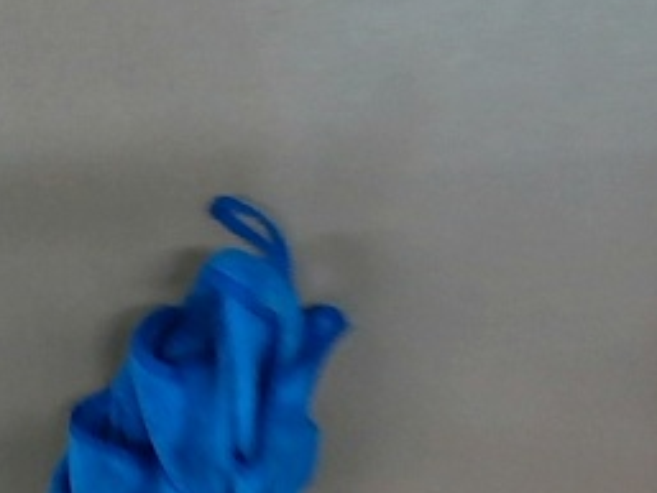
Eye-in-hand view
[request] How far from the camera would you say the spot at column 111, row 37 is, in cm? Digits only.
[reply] 33.7
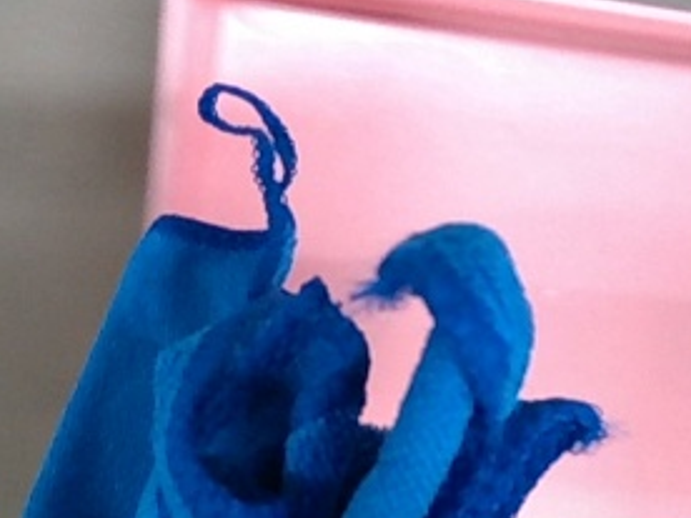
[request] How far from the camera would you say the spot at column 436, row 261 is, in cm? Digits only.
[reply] 14.0
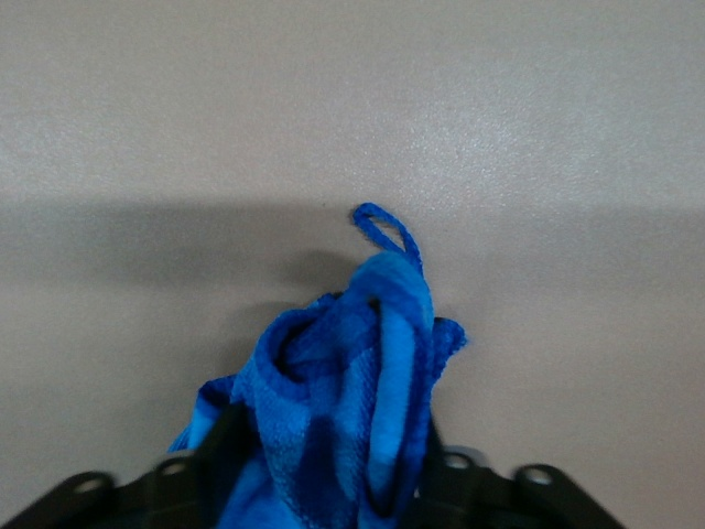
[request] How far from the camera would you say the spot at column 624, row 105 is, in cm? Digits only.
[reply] 15.1
